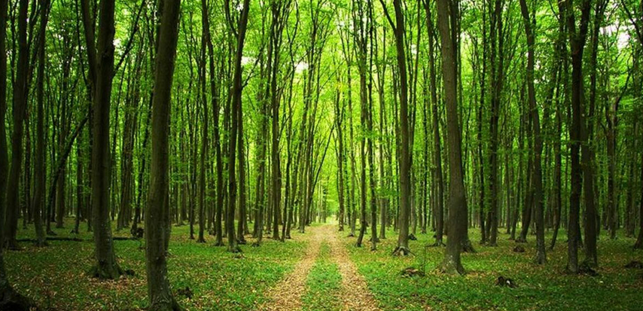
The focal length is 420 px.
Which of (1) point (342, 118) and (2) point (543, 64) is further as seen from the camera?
(1) point (342, 118)

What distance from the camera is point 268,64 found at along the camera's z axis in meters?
24.2

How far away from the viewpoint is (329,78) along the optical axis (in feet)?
97.3

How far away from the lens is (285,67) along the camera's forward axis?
93.4ft

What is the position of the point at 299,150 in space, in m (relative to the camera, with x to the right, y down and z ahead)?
(-1.62, -0.39, 30.86)

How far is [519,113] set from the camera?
27.0m

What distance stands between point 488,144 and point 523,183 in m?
10.9

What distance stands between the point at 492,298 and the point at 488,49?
1564cm

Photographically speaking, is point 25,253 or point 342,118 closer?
point 25,253

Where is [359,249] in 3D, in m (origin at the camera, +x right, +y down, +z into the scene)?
(2.01, 5.00, 22.45)

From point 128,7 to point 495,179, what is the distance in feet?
63.4

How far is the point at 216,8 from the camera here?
929 inches

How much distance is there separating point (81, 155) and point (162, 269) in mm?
17491

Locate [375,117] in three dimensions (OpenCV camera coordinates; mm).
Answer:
(4310, -3046, 33986)

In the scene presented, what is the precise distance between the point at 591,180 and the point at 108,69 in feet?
49.9

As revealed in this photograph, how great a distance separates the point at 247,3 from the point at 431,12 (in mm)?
10313

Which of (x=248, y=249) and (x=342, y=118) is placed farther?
(x=342, y=118)

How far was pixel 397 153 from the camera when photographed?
2691 cm

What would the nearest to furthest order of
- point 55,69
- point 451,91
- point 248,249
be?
point 451,91 < point 248,249 < point 55,69

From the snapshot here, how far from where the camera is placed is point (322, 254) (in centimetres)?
2123

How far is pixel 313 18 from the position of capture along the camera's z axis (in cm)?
2531

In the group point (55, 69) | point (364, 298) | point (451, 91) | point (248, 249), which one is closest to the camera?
point (364, 298)

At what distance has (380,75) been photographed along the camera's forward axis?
86.4 ft
